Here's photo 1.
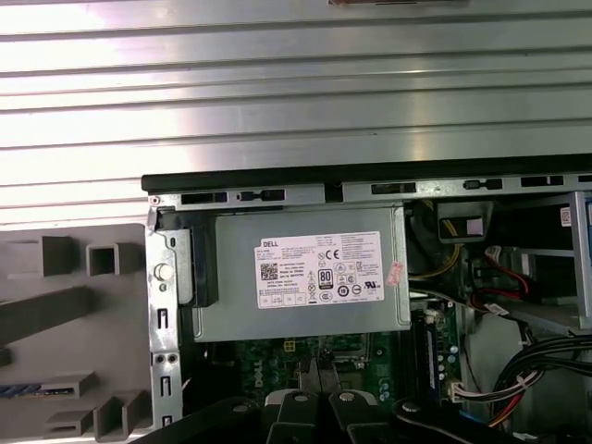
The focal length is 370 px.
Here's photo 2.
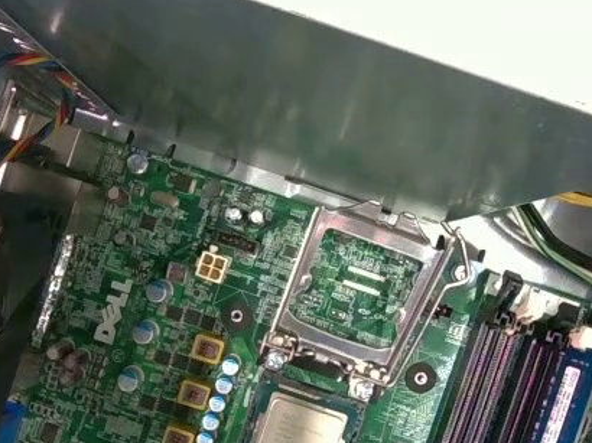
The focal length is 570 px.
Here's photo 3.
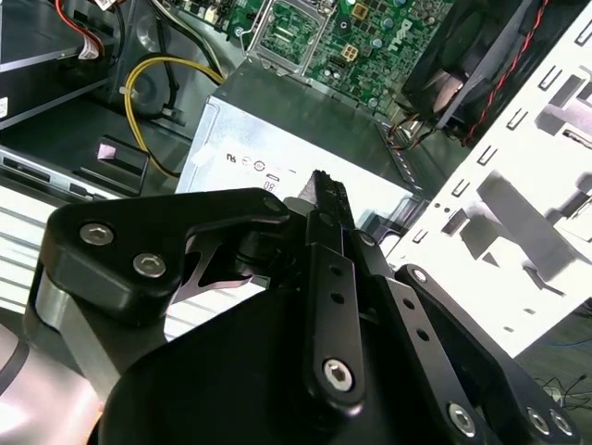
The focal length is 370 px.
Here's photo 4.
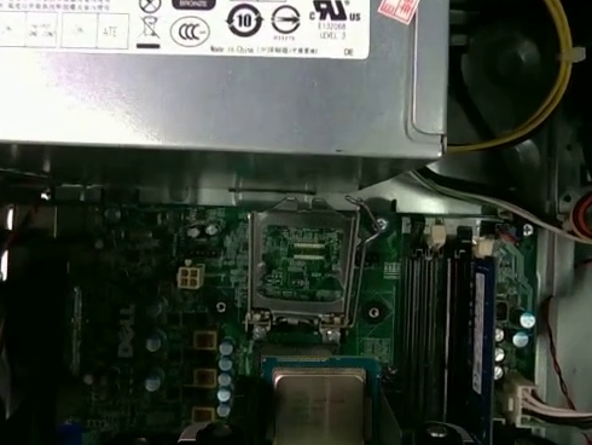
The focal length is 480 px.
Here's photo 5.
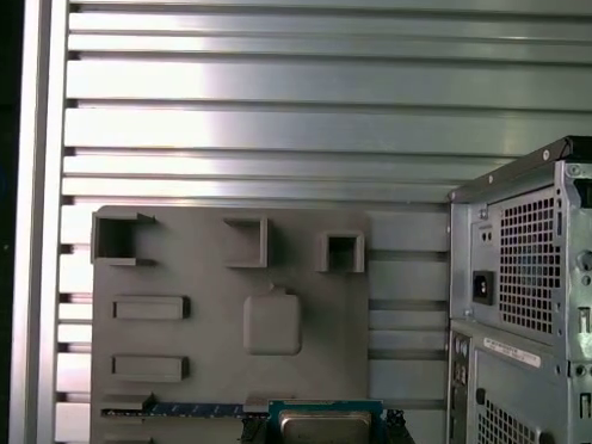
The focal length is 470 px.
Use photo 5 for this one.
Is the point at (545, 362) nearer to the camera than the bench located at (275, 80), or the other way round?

The point at (545, 362)

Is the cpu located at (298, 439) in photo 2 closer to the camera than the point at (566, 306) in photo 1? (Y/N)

Y

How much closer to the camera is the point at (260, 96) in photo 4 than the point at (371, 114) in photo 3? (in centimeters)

25.4 cm

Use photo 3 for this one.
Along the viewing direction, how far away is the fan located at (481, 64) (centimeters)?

18.3 cm

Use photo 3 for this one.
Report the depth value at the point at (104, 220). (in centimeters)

8.0 cm

